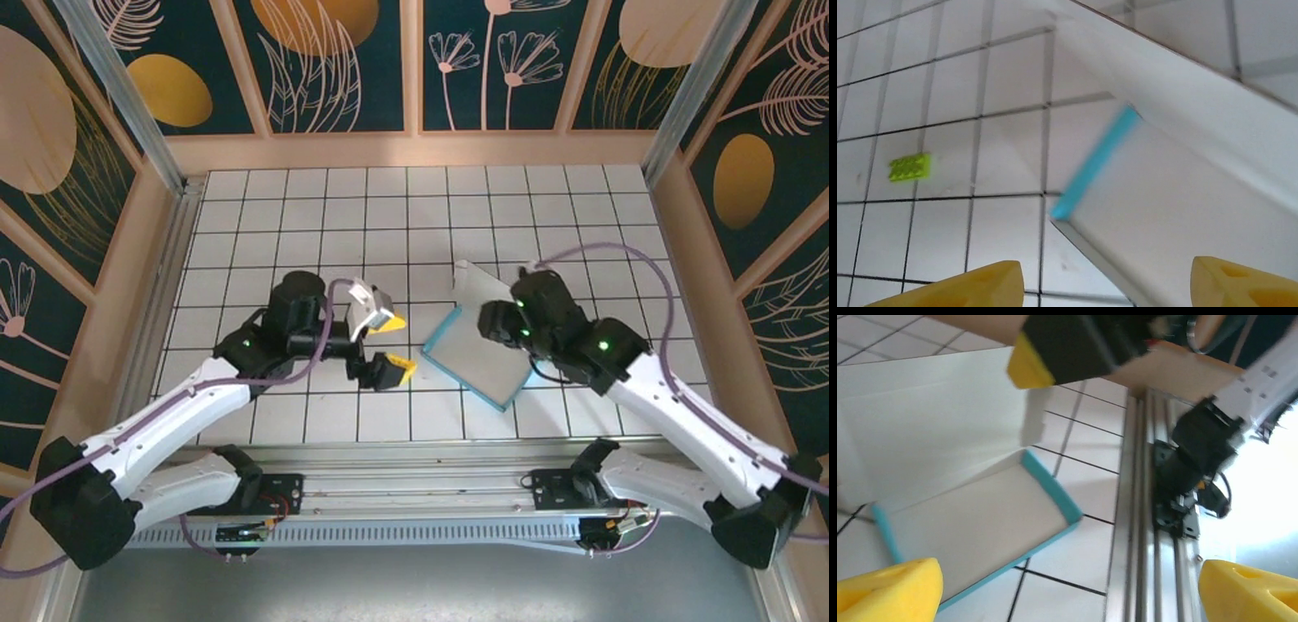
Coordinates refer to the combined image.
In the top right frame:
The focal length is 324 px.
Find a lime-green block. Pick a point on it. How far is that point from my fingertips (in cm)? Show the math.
Where the fingertips would meet: pixel (1105, 276), depth ≈ 9.3 cm
Lime-green block: pixel (909, 168), depth ≈ 42.3 cm
Ahead = object depth - fingertip depth = 42.3 - 9.3 = 33.0 cm
Right of the fingertips ≈ -25.2 cm
Down from the fingertips ≈ -2.1 cm
Distance = sqrt(ahead^2 + right^2 + down^2) = sqrt(33.0^2 + (-25.2)^2 + (-2.1)^2) = 41.6 cm
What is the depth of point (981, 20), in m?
0.443
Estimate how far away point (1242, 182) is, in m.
0.271
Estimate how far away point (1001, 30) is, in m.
0.423
